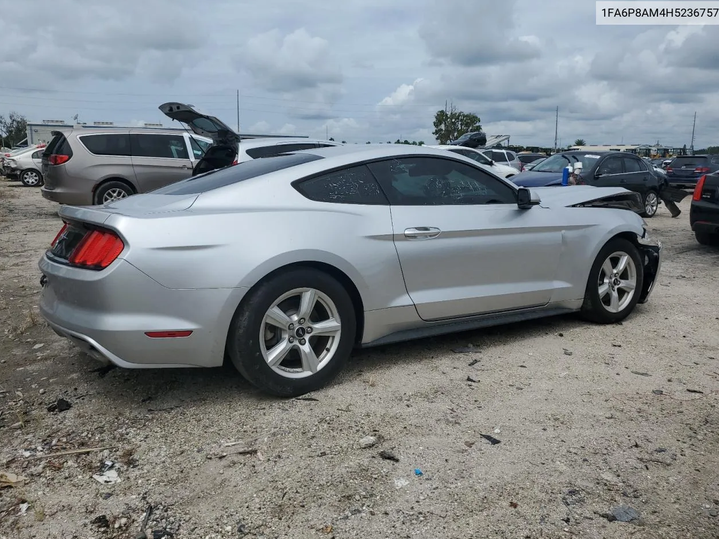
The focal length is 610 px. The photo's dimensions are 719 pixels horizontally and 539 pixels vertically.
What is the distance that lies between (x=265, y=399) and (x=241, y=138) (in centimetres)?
543

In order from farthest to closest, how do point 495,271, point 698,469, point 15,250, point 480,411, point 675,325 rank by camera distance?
1. point 15,250
2. point 675,325
3. point 495,271
4. point 480,411
5. point 698,469

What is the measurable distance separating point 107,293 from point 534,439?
2286 millimetres

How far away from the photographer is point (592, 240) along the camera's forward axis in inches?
192

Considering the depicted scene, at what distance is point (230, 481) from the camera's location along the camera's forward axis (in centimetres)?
273

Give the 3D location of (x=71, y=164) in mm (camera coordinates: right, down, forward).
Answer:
(-5184, -1889, 11048)

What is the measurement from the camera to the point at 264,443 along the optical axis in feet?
10.1

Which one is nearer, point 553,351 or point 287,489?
point 287,489

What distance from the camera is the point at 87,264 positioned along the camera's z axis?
3232mm

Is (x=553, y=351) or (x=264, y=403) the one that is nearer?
(x=264, y=403)

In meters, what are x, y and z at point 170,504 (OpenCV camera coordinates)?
(-0.79, 0.98, 2.55)

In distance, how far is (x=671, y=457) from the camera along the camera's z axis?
9.63 feet

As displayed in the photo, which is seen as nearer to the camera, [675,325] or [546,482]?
[546,482]

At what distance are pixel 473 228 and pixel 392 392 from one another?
1.28m

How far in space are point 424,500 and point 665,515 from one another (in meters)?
0.97

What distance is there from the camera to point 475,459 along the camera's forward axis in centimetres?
290

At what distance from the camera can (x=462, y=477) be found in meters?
2.74

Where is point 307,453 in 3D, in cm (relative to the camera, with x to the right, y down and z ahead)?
(-25, 89, 297)

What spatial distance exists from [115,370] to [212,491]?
168 centimetres

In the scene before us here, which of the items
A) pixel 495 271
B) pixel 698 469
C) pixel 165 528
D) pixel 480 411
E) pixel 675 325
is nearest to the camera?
pixel 165 528

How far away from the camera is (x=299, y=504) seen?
255 cm

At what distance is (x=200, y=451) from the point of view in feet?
9.80

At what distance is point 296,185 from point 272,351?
3.31 ft
